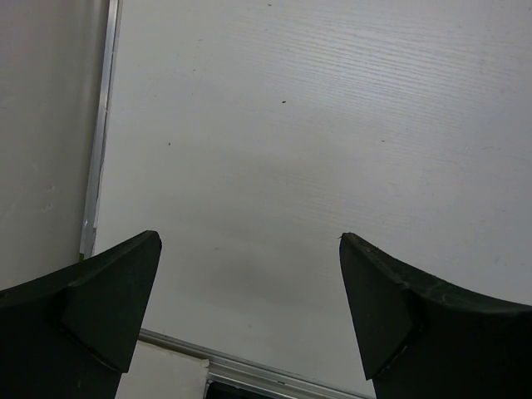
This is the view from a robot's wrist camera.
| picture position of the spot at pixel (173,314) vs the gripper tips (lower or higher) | lower |
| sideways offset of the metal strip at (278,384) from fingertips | right: 28 millimetres |
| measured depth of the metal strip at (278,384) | 407 millimetres |
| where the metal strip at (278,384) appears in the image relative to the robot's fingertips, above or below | below |
